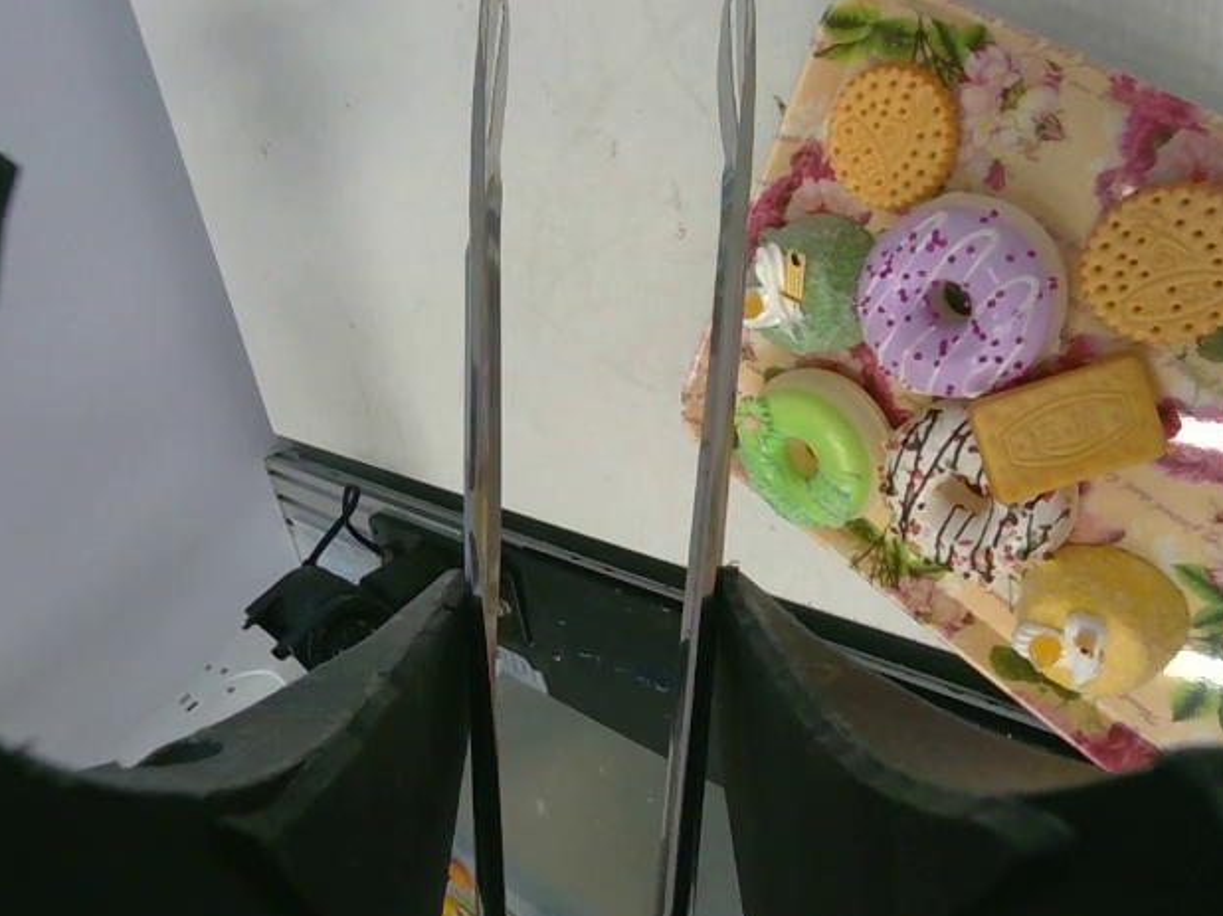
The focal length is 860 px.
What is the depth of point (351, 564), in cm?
82.7
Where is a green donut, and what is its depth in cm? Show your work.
Location: (818, 499)
Edges: (806, 392), (806, 525)
Span in pixels = 525 - 392 = 133 px
Real span: about 5.8 cm
Distance = focal length * real span / span in pixels = 860 * 5.8 / 133 = 37.5 cm
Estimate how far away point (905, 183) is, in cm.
29.9
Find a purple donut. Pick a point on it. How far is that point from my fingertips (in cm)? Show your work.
Where the fingertips would meet: at (593, 581), depth: about 14.9 cm
Purple donut: at (968, 244), depth: about 27.1 cm
Ahead = object depth - fingertip depth = 27.1 - 14.9 = 12.2 cm
Right of the fingertips: about 11.8 cm
Down from the fingertips: about -9.3 cm
Total distance = sqrt(ahead^2 + right^2 + down^2) = sqrt(12.2^2 + 11.8^2 + (-9.3)^2) = 19.4 cm
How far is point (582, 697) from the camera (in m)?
0.633
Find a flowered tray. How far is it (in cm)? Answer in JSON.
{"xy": [1073, 133], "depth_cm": 26.7}
